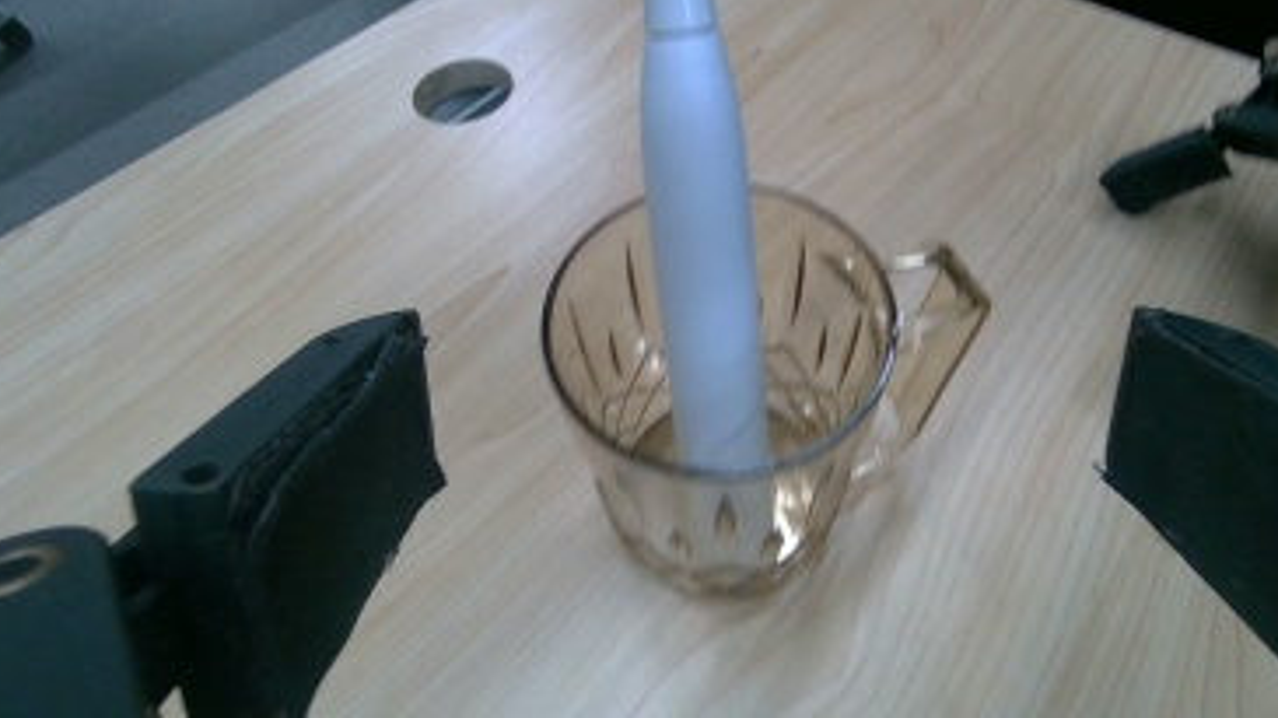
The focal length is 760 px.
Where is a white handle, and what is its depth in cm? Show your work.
Location: (698, 229)
Endpoints: (647, 179), (748, 170)
Size in the image = √((748 − 647)² + (179 − 170)²) = 101 px
True size ≈ 2.2 cm
Depth = focal length × true size ÷ size in the image = 760 × 2.2 ÷ 101 = 16.6 cm
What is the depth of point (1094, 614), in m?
0.219
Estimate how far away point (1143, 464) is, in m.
0.090
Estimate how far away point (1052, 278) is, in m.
0.291
